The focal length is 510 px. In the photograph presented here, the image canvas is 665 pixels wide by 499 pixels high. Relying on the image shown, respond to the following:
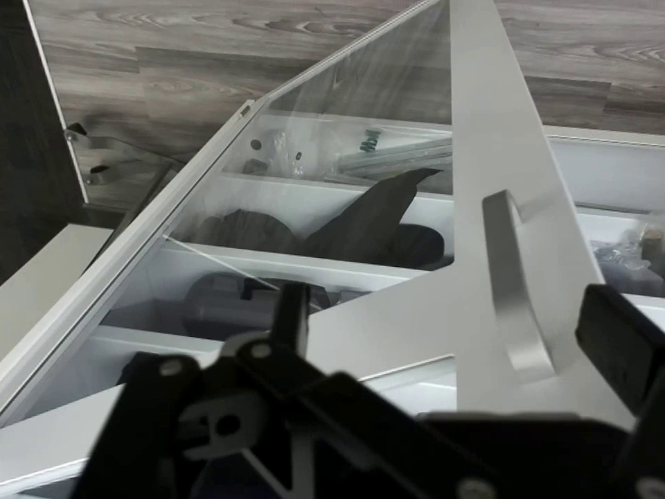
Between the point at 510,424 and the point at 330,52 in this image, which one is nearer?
the point at 510,424

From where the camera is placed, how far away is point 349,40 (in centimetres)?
129.2

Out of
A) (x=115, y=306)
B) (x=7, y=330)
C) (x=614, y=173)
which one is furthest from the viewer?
(x=7, y=330)

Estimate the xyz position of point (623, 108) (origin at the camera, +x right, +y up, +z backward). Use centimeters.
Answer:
(73.5, 35.7, -126.3)

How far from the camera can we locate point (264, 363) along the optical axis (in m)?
0.111

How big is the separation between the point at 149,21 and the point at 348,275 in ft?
3.245

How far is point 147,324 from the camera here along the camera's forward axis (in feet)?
2.555

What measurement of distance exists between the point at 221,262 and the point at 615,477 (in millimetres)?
795

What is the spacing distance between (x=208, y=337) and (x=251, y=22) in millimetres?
898

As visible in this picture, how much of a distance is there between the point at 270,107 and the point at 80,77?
62.0 cm

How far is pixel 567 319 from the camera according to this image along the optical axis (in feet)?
0.660

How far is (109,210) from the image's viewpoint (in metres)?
1.743

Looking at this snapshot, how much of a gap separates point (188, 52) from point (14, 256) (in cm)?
114.7

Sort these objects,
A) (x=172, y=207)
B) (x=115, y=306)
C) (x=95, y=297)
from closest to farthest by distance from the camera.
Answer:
(x=95, y=297) → (x=115, y=306) → (x=172, y=207)

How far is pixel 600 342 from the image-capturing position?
14.6cm

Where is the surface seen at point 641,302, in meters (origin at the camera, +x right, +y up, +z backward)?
(0.472, -0.081, -0.760)

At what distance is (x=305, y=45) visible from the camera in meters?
1.319

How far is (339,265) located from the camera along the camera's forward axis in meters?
0.822

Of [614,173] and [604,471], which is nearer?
[604,471]

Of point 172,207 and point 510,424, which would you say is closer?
point 510,424

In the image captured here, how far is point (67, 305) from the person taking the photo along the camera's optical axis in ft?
2.201

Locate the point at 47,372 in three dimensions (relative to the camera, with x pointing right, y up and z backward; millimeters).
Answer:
(-334, -144, -608)

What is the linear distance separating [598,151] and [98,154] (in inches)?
56.27
